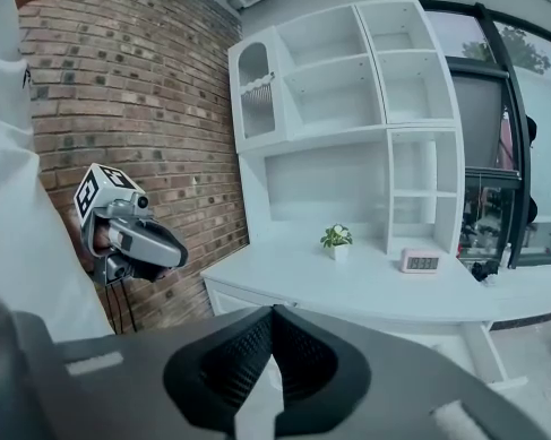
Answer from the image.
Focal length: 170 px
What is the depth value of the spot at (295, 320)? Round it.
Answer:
That's 9 centimetres.
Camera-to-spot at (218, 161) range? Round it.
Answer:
About 92 centimetres.
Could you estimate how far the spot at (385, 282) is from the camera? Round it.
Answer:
47 centimetres or so.
